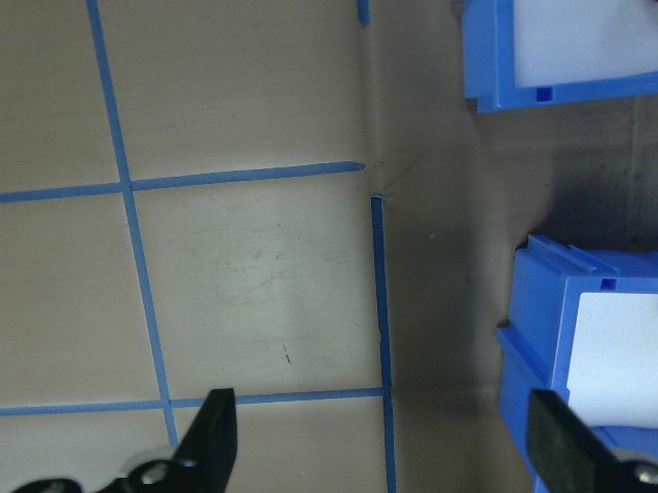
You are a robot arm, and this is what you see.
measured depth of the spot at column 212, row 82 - 437 millimetres
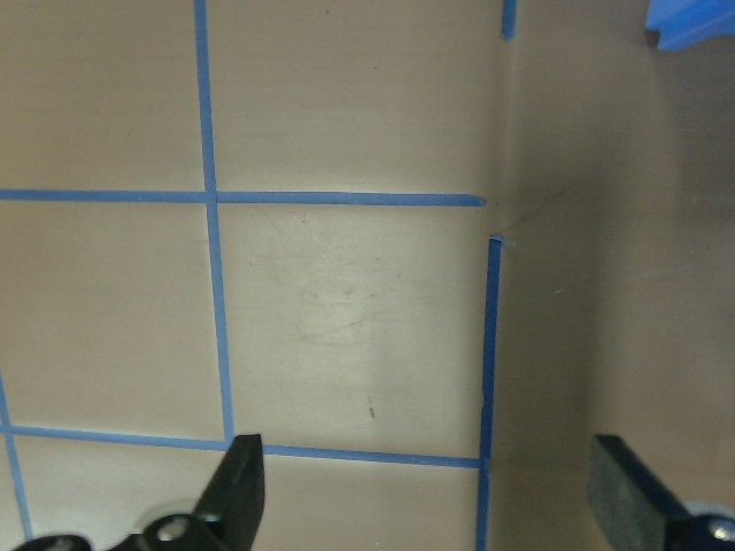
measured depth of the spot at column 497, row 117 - 411 millimetres
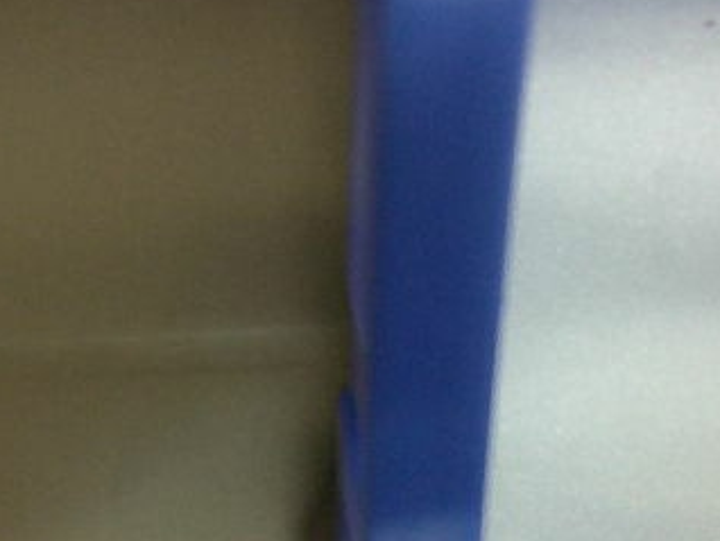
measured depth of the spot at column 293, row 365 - 249 millimetres
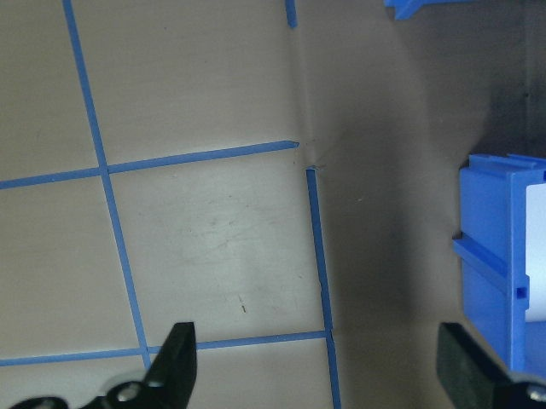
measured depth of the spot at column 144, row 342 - 512 millimetres
